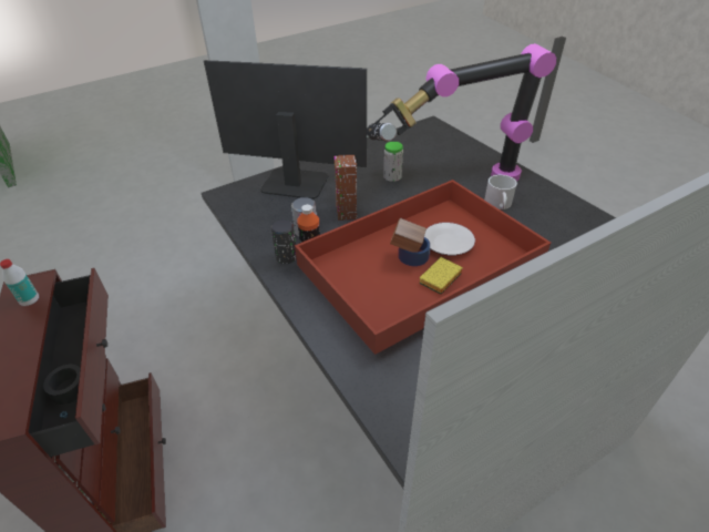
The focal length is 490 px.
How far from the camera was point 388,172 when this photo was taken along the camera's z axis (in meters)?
1.758

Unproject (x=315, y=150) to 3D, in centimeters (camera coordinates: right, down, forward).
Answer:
(-13.6, -39.8, 166.9)

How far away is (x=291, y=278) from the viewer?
4.634 feet

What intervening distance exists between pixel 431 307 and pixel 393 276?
0.208 meters

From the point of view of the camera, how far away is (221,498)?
1.733 meters

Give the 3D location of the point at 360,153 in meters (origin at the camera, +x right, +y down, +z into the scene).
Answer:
(0.019, -0.377, 1.638)

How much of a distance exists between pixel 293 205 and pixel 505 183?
0.722 meters

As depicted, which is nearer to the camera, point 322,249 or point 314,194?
point 322,249

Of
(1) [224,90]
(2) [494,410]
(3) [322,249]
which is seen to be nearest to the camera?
(2) [494,410]

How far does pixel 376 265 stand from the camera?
144.7 cm

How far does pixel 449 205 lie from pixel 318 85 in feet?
1.898

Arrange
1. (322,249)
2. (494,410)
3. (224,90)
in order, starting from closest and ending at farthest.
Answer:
1. (494,410)
2. (322,249)
3. (224,90)

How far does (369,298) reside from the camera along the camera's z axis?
4.416 feet

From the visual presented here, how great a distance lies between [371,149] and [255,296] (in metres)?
0.997

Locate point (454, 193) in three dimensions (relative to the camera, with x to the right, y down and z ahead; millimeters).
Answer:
(333, -243, 1656)

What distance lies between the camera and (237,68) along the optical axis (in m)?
1.533

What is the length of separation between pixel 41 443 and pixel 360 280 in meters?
0.923

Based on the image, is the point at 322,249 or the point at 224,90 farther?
the point at 224,90

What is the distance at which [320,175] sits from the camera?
5.931 ft

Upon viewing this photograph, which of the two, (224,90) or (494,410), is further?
(224,90)

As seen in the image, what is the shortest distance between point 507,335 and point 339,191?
91.0cm

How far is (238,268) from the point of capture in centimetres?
264.2

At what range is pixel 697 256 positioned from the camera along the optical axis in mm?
1013
